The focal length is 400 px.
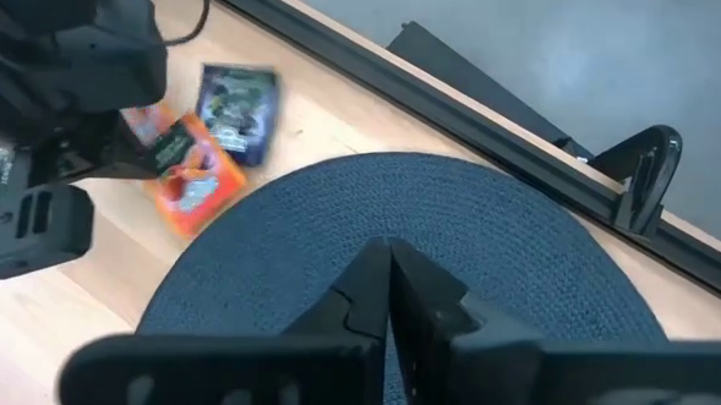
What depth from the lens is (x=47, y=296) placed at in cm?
27.9

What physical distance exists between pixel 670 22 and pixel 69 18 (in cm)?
158.4

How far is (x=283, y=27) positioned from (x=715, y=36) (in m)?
1.493

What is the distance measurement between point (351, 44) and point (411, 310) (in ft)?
0.850

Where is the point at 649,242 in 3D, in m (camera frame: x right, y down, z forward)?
(0.192, 0.027, 0.267)

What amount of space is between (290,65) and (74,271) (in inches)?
8.78

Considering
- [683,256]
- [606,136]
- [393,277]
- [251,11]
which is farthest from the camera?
[606,136]

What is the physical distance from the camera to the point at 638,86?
1.187 meters

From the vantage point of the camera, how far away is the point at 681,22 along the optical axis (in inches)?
48.03

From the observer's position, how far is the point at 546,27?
1228 mm

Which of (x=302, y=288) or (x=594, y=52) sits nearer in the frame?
(x=302, y=288)

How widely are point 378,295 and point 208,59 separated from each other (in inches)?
11.82

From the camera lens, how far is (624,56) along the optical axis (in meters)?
1.205

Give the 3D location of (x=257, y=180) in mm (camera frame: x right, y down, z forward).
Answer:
(-76, -16, 292)

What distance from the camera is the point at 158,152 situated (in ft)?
0.945

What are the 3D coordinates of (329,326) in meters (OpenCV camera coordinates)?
(-0.005, 0.019, 0.062)

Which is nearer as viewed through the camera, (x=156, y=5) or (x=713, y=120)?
(x=156, y=5)

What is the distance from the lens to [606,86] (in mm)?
1189

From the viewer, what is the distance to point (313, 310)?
0.219 feet

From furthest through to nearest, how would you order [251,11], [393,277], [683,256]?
[251,11] → [683,256] → [393,277]

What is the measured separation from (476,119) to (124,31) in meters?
0.221

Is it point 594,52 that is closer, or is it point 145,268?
point 145,268

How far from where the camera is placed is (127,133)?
0.832 ft
